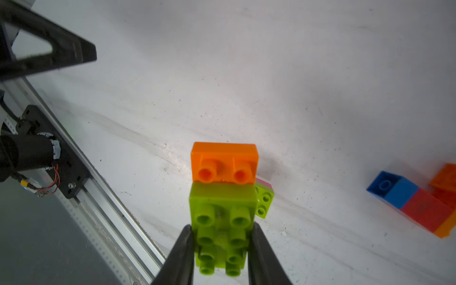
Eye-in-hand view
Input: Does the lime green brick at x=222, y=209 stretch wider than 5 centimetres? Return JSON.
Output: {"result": false}
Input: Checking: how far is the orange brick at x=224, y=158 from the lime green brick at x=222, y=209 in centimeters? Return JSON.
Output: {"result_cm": 2.4}
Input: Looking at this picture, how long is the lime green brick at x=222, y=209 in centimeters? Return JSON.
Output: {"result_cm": 4.8}
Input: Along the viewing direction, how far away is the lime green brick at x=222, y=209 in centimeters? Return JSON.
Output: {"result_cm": 8.0}
